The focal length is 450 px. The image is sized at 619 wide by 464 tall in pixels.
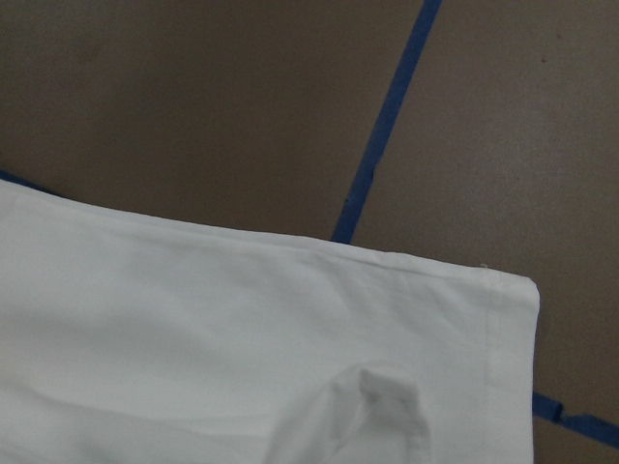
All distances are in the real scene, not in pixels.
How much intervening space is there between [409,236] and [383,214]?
1.8 cm

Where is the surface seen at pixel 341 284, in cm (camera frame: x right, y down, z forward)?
(1.6, 2.7, 22.3)

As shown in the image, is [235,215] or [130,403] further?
[235,215]

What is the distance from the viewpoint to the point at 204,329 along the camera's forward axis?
0.216 metres

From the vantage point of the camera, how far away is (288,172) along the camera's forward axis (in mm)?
240

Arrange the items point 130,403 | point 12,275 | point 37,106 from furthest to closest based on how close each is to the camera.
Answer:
point 37,106
point 12,275
point 130,403

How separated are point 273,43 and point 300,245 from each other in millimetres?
124

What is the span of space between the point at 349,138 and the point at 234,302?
0.107m

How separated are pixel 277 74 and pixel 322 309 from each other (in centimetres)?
13.6

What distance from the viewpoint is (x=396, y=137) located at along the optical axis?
24.8 cm

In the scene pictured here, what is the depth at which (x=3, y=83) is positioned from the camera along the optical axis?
252 mm

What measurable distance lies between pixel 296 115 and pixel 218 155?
0.160 feet

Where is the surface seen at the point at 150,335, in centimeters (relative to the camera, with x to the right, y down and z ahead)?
(-7.7, 5.1, 21.5)

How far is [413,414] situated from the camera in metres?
0.199

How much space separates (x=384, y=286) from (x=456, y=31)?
0.163 m

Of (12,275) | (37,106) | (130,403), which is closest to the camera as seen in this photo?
(130,403)

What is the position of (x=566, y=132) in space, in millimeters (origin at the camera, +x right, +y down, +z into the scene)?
(144, -55, 251)

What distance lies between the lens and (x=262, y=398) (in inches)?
8.11

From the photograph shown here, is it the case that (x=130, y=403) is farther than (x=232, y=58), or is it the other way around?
(x=232, y=58)

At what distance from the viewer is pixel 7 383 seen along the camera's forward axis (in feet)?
0.658

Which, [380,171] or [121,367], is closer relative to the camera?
[121,367]

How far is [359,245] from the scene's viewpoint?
0.754 ft

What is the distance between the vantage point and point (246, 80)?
0.255 meters
